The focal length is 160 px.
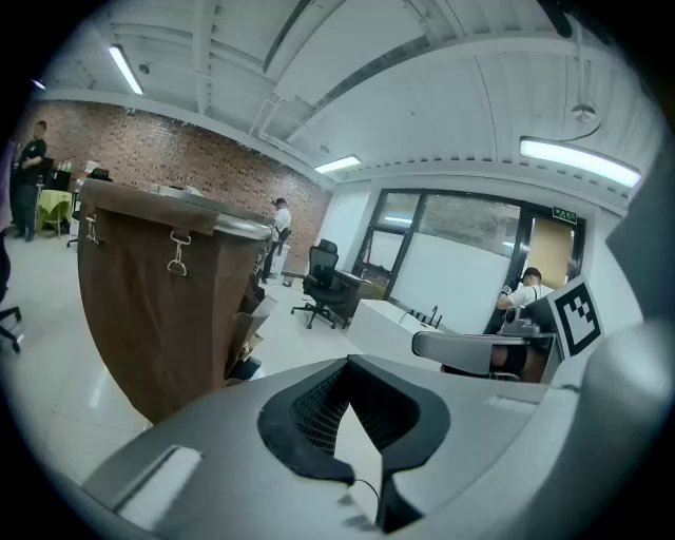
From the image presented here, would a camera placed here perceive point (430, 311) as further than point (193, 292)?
Yes

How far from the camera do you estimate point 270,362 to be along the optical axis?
3.728ft

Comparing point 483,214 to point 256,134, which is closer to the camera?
point 483,214

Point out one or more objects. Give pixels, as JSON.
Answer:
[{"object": "cart", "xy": [157, 306]}]

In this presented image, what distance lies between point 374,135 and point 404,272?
2174mm

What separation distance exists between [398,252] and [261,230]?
2.65m

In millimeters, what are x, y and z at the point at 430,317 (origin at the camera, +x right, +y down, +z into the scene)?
(1329, 674, 2082)

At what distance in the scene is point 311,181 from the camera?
3.36 m

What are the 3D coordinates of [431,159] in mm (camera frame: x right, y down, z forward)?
(1375, -1670, 1882)

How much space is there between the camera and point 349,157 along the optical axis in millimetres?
2016

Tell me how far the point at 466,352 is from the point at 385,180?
10.657ft

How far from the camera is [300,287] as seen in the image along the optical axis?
316.4cm

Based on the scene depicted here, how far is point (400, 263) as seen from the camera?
101.57 inches

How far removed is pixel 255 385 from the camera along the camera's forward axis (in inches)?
2.62

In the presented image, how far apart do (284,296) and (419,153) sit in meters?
3.03

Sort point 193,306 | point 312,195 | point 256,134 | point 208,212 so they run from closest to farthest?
1. point 208,212
2. point 193,306
3. point 256,134
4. point 312,195

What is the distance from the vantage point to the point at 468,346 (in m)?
0.11

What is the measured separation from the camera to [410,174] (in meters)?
2.21
